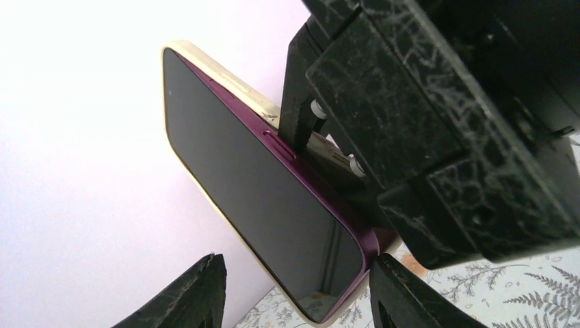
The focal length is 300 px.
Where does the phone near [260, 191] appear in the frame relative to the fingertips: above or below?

In the frame, the phone near [260, 191] is above the fingertips.

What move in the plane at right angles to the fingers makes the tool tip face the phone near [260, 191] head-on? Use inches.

The move is 0.6 inches to the left and 0.4 inches up.

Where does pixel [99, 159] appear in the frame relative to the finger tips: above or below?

In the frame, pixel [99, 159] is above the finger tips.

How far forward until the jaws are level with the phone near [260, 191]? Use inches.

Something like 1.3 inches.

